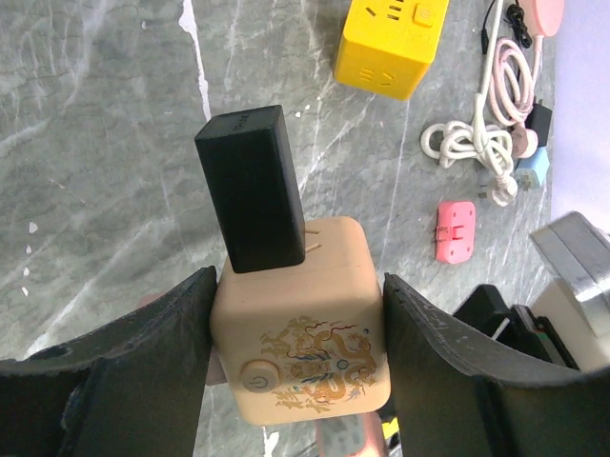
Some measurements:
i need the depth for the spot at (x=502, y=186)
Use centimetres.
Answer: 44.3 centimetres.
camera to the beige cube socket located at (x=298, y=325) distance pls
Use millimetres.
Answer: 128 millimetres.
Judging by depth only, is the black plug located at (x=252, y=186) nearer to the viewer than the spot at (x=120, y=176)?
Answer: Yes.
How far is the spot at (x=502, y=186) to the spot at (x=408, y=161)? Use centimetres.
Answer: 13.6 centimetres.
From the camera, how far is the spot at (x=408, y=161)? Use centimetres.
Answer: 38.2 centimetres.
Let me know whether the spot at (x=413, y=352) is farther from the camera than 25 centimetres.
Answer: No.
